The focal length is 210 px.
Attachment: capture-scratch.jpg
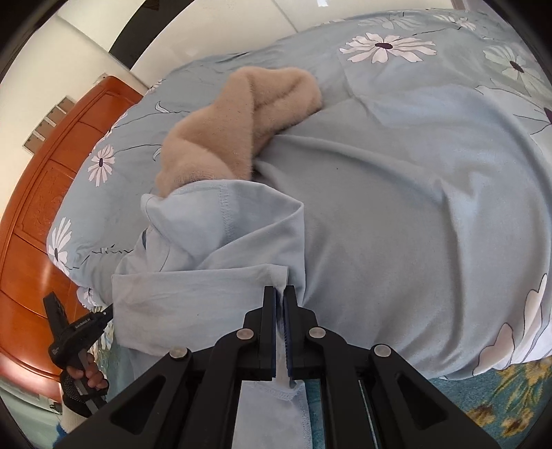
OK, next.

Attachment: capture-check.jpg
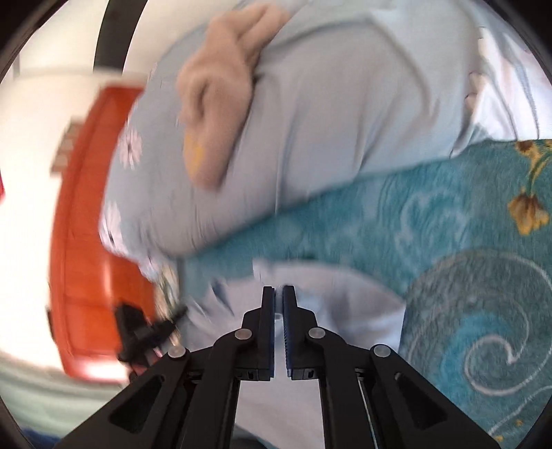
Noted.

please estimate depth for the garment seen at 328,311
About 16.1 centimetres
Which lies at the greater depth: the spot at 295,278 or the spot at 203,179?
The spot at 203,179
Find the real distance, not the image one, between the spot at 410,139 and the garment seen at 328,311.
About 14.3 centimetres
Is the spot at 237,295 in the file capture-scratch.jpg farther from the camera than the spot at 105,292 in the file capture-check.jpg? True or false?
False
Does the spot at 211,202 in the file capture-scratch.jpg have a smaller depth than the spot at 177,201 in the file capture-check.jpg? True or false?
True
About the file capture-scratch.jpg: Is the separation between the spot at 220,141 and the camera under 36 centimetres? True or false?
True
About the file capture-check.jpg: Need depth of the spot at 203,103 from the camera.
About 21.9 centimetres
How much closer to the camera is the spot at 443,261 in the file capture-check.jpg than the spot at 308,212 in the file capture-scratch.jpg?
5.4 centimetres
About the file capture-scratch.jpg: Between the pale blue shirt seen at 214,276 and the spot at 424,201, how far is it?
About 15.0 centimetres
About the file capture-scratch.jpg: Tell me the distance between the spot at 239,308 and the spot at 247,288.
About 1.5 centimetres
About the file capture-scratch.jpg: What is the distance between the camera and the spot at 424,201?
About 11.1 centimetres
